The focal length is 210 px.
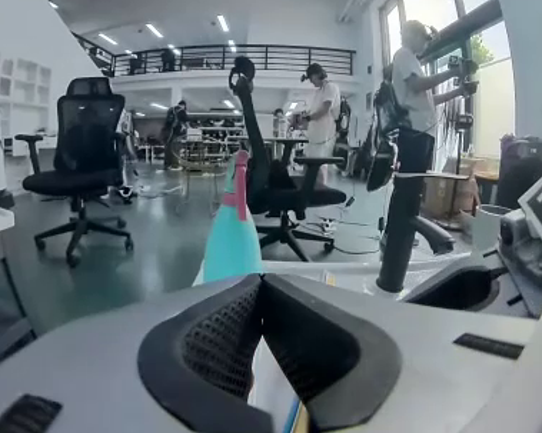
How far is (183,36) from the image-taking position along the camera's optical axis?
473.4cm

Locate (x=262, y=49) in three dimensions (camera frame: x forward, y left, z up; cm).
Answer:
(495.3, 19.9, 469.1)

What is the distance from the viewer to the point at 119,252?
4.177 feet

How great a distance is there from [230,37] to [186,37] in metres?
1.387

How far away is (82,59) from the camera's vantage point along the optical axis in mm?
2643

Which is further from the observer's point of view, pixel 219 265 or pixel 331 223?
pixel 331 223

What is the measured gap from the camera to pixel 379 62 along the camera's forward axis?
13.886 ft

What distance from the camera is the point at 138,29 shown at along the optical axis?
14.503 feet

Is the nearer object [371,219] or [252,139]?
[252,139]

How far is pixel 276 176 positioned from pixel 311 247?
0.638 m

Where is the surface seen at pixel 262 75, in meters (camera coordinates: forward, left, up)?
(5.066, 0.204, 3.828)

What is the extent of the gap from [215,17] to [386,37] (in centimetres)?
485.8

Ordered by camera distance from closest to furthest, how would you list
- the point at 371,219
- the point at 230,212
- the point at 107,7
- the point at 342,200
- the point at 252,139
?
1. the point at 230,212
2. the point at 252,139
3. the point at 342,200
4. the point at 371,219
5. the point at 107,7

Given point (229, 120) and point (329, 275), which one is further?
point (229, 120)

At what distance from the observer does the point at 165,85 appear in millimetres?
5058

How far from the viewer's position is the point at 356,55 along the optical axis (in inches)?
195.61

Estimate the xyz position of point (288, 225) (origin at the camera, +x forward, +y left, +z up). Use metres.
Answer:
(1.457, -0.114, -0.058)

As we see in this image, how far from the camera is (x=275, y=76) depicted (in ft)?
16.733

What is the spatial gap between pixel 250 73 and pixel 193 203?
1.794m

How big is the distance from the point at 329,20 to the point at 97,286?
24.467 feet

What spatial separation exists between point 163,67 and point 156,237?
6.369 metres

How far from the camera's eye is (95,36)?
4.202 m

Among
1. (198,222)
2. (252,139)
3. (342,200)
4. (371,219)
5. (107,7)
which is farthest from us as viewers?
(107,7)
